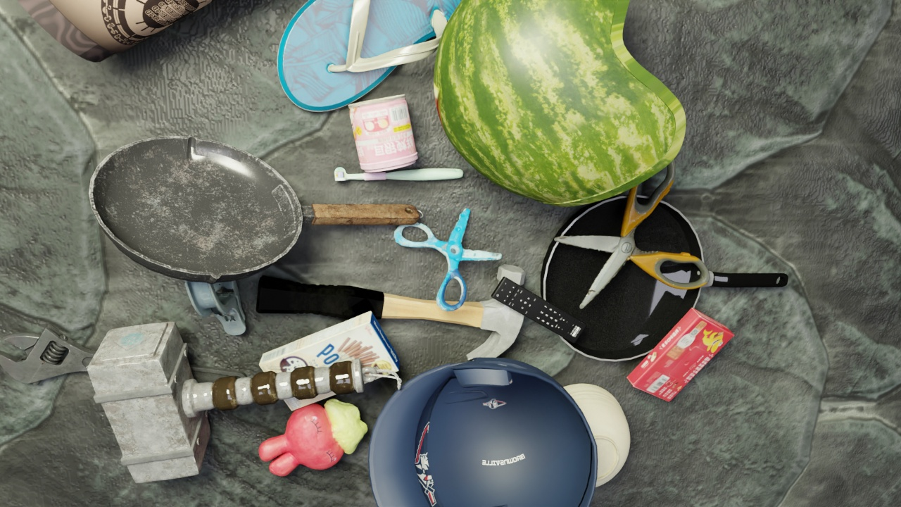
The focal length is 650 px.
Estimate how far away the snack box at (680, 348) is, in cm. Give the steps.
Edge pixels: (714, 319), (644, 392)
Real size across the line of sight ≈ 13.8 cm
Size in the image = √((714 − 644)² + (392 − 319)²) = 101 px
Distance = focal length × real size / size in the image = 650 × 13.8 / 101 = 88.8 cm
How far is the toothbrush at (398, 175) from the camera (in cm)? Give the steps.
Edge pixels: (334, 174), (463, 174)
Real size across the line of sight ≈ 15.5 cm
Size in the image = 463 − 334 = 129 px
Distance = focal length × real size / size in the image = 650 × 15.5 / 129 = 78.1 cm
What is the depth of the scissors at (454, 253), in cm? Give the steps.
Edge pixels: (400, 225), (456, 309)
Real size across the line of sight ≈ 12.3 cm
Size in the image = √((456 − 400)² + (309 − 225)²) = 101 px
Distance = focal length × real size / size in the image = 650 × 12.3 / 101 = 79.2 cm
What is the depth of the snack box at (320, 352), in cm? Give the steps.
Edge pixels: (262, 370), (379, 324)
Real size across the line of sight ≈ 15.3 cm
Size in the image = √((379 − 262)² + (370 − 324)²) = 126 px
Distance = focal length × real size / size in the image = 650 × 15.3 / 126 = 78.9 cm
